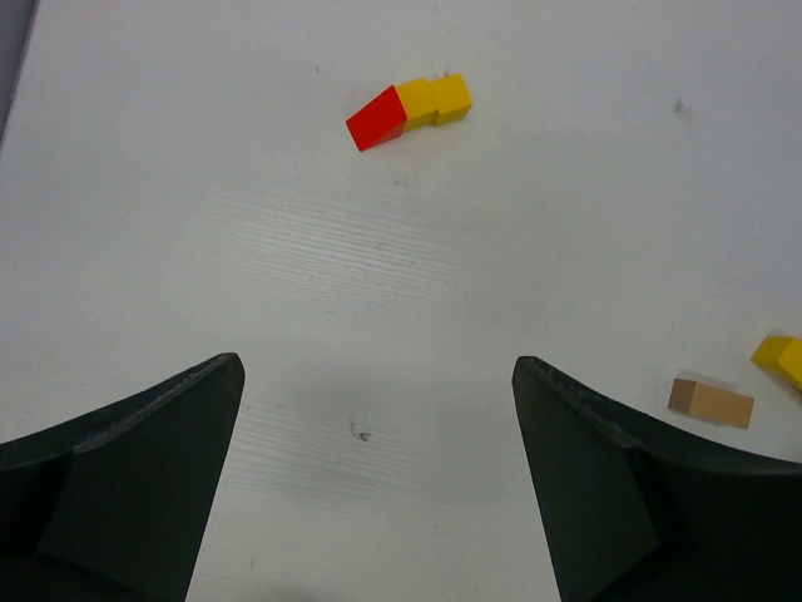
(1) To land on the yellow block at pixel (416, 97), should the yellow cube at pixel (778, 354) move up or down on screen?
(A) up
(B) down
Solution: A
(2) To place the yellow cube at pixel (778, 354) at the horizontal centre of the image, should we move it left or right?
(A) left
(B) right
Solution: A
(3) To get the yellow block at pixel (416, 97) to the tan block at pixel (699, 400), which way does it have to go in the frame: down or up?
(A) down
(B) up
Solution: A
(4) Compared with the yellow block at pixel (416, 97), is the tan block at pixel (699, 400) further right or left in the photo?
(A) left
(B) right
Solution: B
